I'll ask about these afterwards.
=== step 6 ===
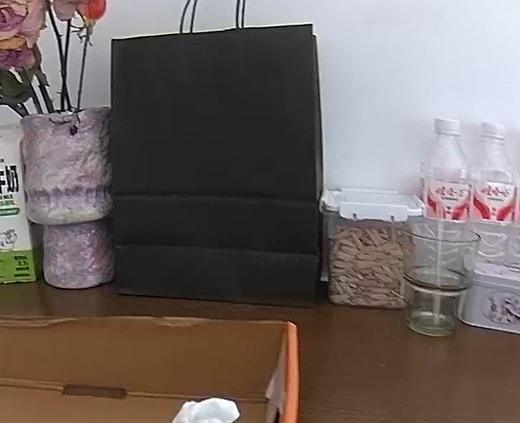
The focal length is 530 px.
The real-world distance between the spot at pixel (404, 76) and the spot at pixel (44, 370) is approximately 21.8 inches.
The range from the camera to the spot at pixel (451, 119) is 26.4 inches.
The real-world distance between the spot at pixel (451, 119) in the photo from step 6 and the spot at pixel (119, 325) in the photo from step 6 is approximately 19.6 inches.
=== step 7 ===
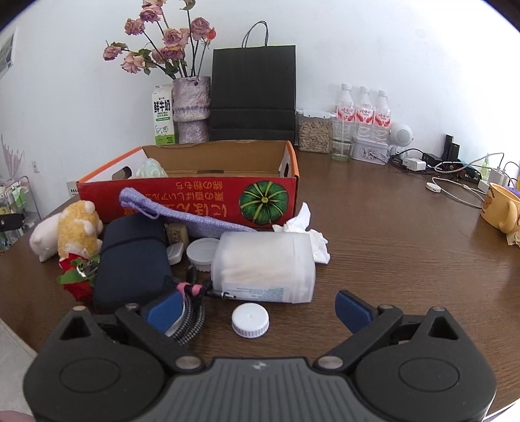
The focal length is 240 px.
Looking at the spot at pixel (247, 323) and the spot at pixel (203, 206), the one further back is the spot at pixel (203, 206).
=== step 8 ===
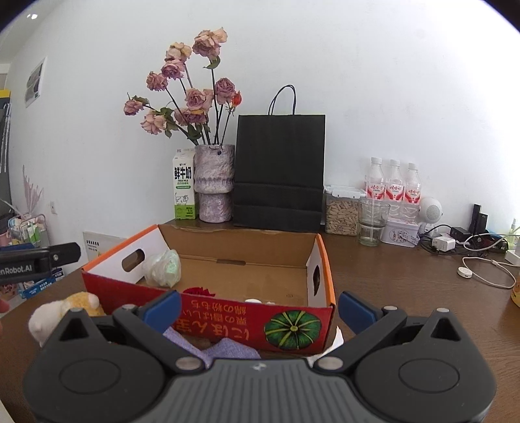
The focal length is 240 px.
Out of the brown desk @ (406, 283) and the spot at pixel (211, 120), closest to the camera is the brown desk @ (406, 283).
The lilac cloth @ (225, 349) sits 9.4 inches from the camera.
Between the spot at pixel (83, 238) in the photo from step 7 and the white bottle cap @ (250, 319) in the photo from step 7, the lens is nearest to the white bottle cap @ (250, 319) in the photo from step 7.
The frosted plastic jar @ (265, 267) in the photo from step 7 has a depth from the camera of 7.6 inches.
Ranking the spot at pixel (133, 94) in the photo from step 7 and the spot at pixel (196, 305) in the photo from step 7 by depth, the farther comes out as the spot at pixel (133, 94) in the photo from step 7.
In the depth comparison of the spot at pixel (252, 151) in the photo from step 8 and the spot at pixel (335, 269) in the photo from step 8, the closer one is the spot at pixel (335, 269) in the photo from step 8.
